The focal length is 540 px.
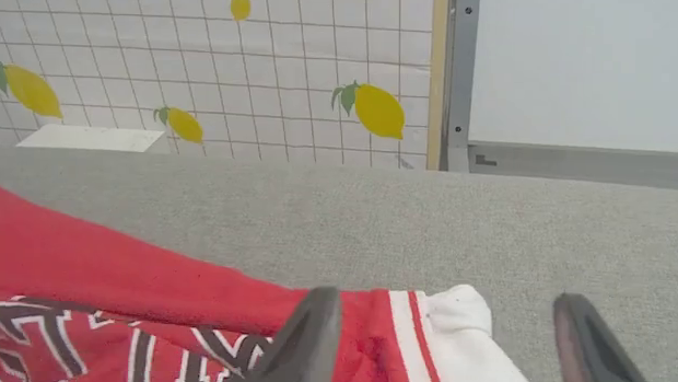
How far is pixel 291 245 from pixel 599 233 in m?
0.192

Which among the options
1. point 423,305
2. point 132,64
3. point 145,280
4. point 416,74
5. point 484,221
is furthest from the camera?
point 132,64

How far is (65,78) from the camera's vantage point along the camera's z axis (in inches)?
38.50

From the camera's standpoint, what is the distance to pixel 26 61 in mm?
975

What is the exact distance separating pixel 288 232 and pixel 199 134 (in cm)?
69.0

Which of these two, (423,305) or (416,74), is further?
(416,74)

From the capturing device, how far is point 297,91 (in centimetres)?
90.5

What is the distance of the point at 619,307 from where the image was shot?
0.851ft

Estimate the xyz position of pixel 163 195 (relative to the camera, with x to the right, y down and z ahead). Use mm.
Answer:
(-113, 4, 378)

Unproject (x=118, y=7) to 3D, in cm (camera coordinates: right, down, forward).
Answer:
(-32.1, -27.0, 89.6)

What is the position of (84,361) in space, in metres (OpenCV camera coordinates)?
(-0.100, 0.069, 0.226)

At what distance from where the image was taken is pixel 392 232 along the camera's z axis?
32.8cm

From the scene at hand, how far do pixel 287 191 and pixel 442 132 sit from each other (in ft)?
2.158

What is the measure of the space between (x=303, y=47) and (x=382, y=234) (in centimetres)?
59.8

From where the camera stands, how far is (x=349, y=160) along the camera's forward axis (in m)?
0.947

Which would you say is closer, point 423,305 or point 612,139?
point 423,305

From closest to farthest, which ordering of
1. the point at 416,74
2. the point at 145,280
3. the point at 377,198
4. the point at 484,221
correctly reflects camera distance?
the point at 145,280, the point at 484,221, the point at 377,198, the point at 416,74

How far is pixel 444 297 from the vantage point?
0.244m

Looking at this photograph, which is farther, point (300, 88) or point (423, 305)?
point (300, 88)

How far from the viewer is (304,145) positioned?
0.949 metres

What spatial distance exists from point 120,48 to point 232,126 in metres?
0.198

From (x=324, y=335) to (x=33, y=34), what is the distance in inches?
39.71

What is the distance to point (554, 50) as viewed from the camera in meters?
0.962
